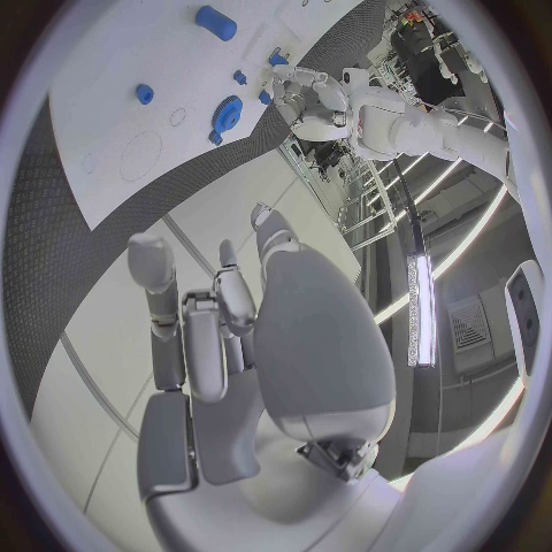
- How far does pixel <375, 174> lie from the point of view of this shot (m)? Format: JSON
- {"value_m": 1.10}
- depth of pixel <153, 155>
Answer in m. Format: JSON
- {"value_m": 0.16}
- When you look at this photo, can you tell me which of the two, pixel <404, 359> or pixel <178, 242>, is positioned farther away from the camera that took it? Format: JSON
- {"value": "pixel <404, 359>"}
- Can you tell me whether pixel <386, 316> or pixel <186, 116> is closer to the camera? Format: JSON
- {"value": "pixel <186, 116>"}
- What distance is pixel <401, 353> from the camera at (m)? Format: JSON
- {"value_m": 1.64}
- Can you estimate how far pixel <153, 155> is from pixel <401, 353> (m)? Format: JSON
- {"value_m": 2.71}
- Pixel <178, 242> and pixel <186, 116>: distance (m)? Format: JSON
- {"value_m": 0.73}
